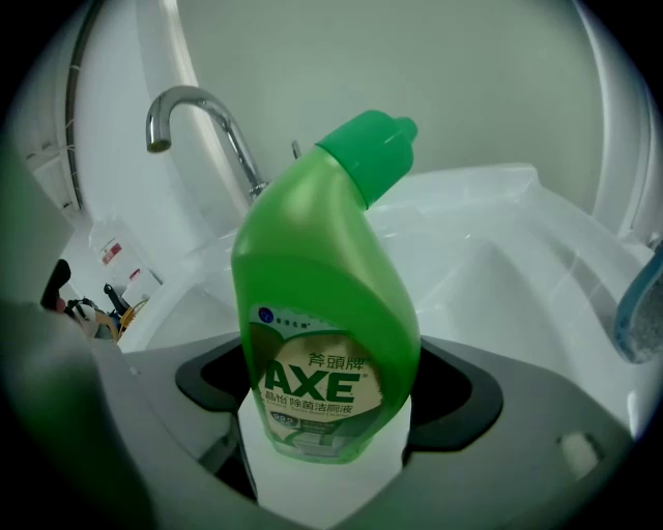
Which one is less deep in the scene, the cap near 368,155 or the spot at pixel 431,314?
The cap near 368,155 is nearer the lens.

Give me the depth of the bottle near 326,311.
Close to 2.6 inches.

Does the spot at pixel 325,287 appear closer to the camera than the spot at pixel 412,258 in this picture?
Yep

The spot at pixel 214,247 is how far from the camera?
14.8 inches.

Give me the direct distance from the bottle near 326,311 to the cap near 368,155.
It comes to 3.1 inches.

